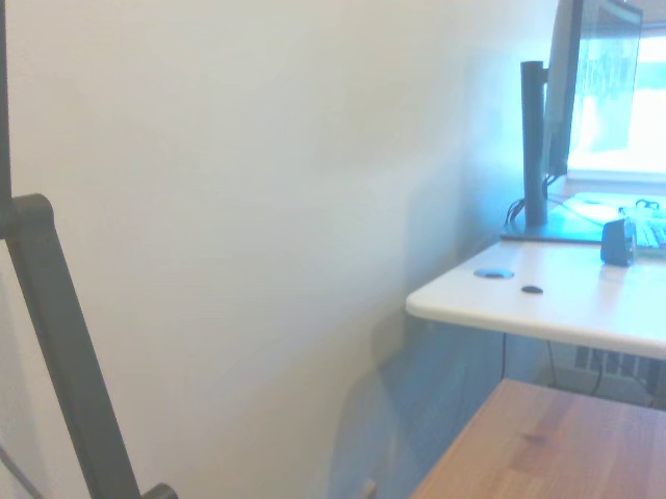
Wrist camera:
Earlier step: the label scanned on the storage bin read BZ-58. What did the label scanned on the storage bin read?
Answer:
The label on the storage bin read BZ-58.
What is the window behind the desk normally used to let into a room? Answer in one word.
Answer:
Light
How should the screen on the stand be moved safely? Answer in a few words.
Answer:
Hold it by the frame or stand
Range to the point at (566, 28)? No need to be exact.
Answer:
105 cm
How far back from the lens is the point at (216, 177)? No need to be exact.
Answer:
69 cm
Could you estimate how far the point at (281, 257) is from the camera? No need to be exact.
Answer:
82 cm
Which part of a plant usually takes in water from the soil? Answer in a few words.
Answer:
The roots
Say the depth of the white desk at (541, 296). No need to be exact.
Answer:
98 cm
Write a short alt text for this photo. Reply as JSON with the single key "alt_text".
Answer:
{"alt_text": "A pale wall beside a white desk with a monitor near a bright window, and a wooden surface in front"}
